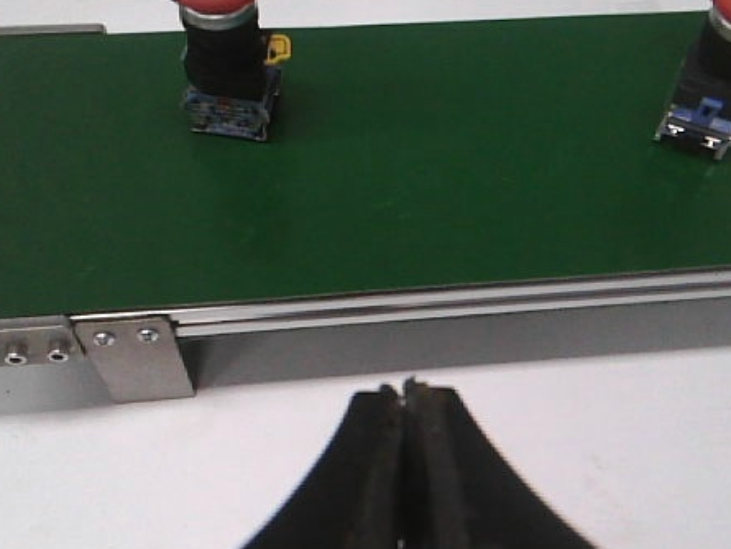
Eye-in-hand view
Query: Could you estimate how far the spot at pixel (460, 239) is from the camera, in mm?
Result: ~314 mm
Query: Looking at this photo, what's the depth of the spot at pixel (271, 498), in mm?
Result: ~330 mm
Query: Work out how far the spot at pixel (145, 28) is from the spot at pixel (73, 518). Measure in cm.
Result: ~28.2 cm
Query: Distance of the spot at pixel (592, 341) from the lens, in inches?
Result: ~14.5 in
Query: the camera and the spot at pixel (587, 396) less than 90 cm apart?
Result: yes
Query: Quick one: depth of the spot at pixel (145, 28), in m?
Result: ~0.475 m
